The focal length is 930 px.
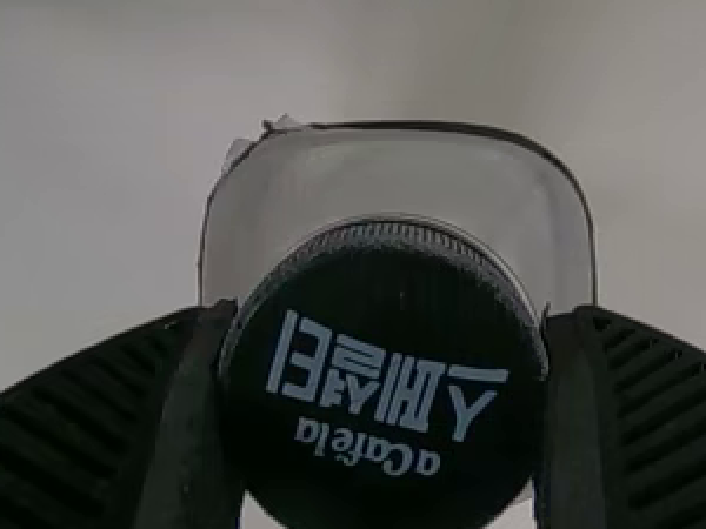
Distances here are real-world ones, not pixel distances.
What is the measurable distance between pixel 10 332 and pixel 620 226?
0.681ft

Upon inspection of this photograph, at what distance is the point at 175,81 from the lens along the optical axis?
0.315 m

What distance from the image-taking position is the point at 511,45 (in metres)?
0.314

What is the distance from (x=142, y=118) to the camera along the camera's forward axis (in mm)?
315

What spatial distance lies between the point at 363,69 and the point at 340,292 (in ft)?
0.725

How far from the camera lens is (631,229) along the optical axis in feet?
1.035

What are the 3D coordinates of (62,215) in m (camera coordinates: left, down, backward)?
(0.095, -0.016, -0.316)

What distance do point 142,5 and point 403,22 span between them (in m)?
0.086

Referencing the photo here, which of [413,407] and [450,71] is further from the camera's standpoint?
[450,71]

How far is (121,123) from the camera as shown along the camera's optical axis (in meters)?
0.315

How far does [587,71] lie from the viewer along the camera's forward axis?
314 mm

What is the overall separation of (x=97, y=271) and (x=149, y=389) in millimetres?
221

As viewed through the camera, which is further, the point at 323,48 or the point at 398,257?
the point at 323,48

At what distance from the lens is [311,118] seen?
1.032 feet

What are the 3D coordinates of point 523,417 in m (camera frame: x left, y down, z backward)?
(-0.020, 0.017, -0.104)

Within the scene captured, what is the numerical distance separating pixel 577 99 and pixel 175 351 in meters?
0.235

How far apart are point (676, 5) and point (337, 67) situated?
0.120 meters

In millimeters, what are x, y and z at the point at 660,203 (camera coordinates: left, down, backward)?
(-108, -22, -315)

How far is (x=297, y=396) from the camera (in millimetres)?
107

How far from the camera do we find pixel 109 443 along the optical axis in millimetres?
96

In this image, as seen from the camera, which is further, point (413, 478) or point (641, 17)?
point (641, 17)
